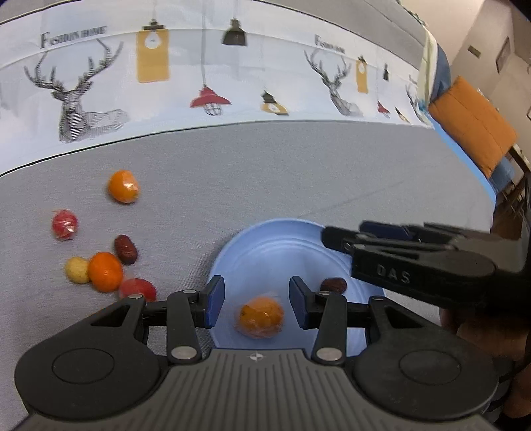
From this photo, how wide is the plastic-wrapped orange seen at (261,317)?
0.038 m.
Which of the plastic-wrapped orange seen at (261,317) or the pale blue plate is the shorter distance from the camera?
The plastic-wrapped orange.
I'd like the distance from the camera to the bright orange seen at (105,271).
0.182 m.
